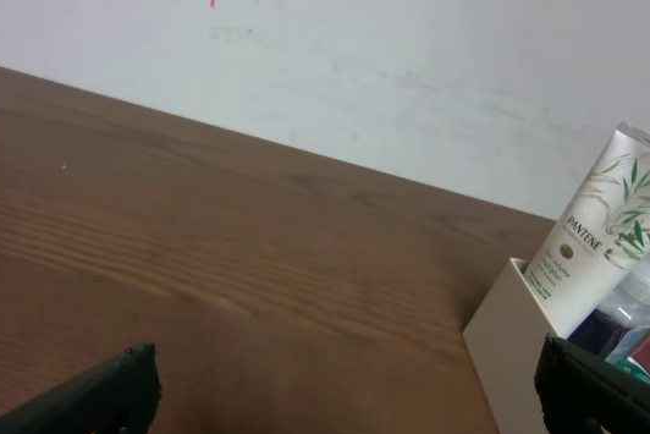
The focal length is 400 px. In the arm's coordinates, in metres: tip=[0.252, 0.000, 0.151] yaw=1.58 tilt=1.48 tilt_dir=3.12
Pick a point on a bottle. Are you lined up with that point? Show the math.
Bottle: pixel (645, 297)
Where the gripper would land if lowered straight down: below the picture
Offset right in the picture: about 0.238 m
Offset up in the picture: about 0.144 m
Picture right, in the arm's axes = (cos(yaw), sin(yaw)) = (cos(1.58), sin(1.58)) = (-0.009, 1.000)
Picture up, in the arm's axes = (-sin(yaw), cos(yaw)) = (-1.000, -0.009)
Move = offset right * picture right + offset up * picture up = 0.238 * (-0.009, 1.000) + 0.144 * (-1.000, -0.009) = (-0.146, 0.237) m
Goal = tip + move = (0.252, 0.000) + (-0.146, 0.237) = (0.106, 0.237) m
Length of the move = sqrt((-0.146)^2 + 0.237^2) = 0.278 m
Lined up (within 0.02 m)? 0.278 >= 0.02, so no
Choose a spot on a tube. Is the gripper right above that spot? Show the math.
Tube: pixel (645, 187)
Where the gripper would land if lowered straight down: below the picture
Offset right in the picture: about 0.180 m
Offset up in the picture: about 0.145 m
Picture right, in the arm's axes = (cos(yaw), sin(yaw)) = (cos(1.58), sin(1.58)) = (-0.009, 1.000)
Picture up, in the arm's axes = (-sin(yaw), cos(yaw)) = (-1.000, -0.009)
Move = offset right * picture right + offset up * picture up = 0.180 * (-0.009, 1.000) + 0.145 * (-1.000, -0.009) = (-0.147, 0.179) m
Goal = tip + move = (0.252, 0.000) + (-0.147, 0.179) = (0.105, 0.179) m
Length of the move = sqrt((-0.147)^2 + 0.179^2) = 0.232 m
Lined up (within 0.02 m)? 0.232 >= 0.02, so no
